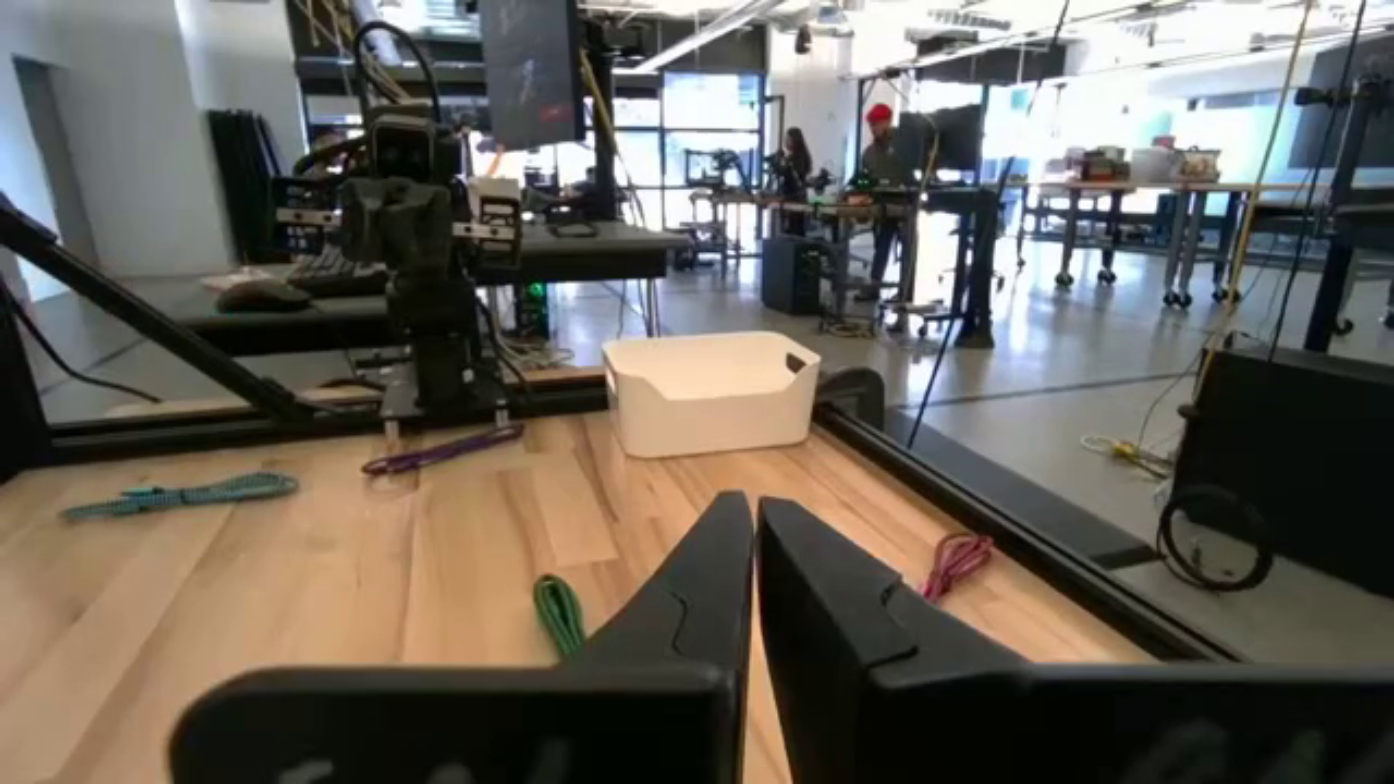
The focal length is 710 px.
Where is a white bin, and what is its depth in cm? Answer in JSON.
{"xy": [669, 414], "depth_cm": 63.0}
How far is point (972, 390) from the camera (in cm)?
338.7
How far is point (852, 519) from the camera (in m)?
0.541
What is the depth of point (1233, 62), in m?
4.616
